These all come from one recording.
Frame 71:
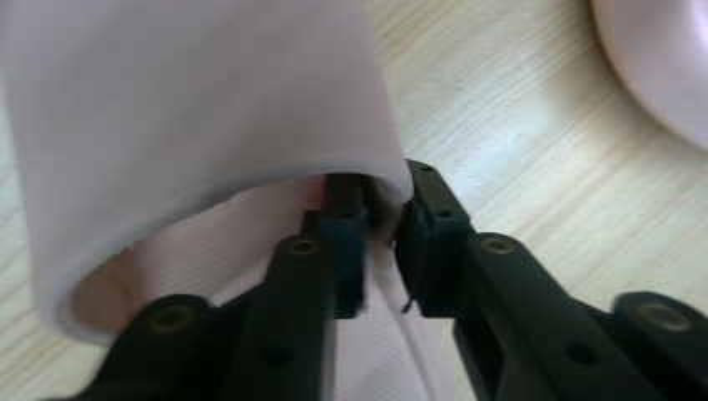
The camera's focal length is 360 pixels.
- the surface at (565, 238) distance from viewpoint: 15 centimeters
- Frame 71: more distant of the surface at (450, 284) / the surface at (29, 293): The surface at (29, 293)
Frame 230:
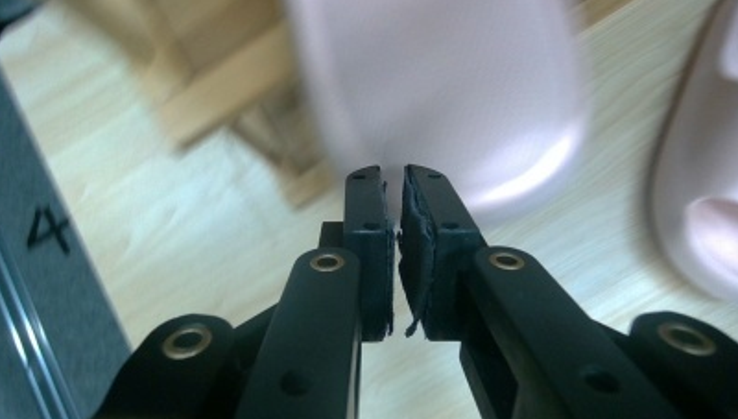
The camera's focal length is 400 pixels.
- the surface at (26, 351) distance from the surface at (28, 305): 13 centimeters
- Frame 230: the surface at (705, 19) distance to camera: 34 centimeters
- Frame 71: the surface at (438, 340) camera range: 14 centimeters
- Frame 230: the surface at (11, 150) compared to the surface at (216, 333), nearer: The surface at (216, 333)
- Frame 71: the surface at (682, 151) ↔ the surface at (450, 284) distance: 14 centimeters
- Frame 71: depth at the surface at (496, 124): 14 centimeters
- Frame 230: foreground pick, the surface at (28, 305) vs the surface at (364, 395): The surface at (364, 395)
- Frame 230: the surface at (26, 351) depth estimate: 116 centimeters
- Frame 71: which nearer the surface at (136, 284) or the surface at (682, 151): The surface at (136, 284)
